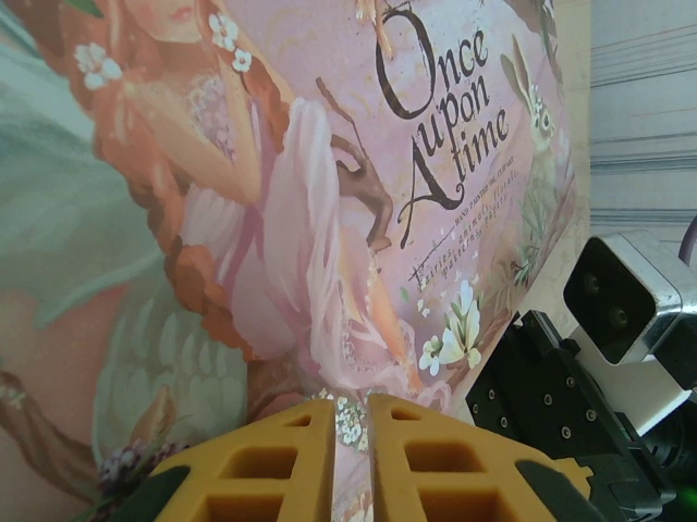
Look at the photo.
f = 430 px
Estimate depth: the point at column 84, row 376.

About 6.1 centimeters from the camera.

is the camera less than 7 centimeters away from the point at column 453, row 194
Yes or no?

No

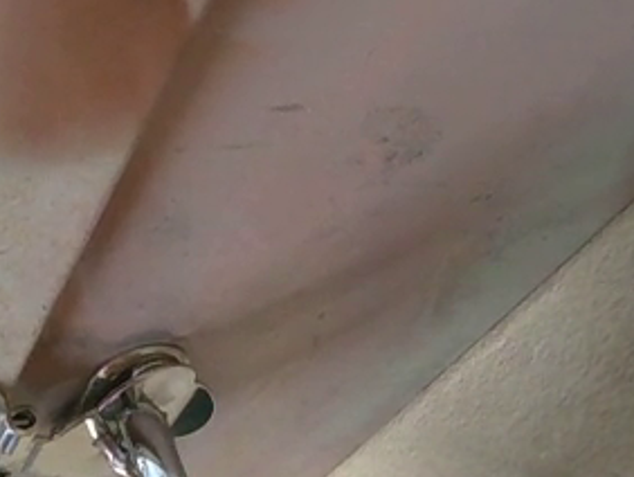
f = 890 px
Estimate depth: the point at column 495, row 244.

About 10.6 centimeters from the camera.

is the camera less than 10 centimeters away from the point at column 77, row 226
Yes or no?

Yes

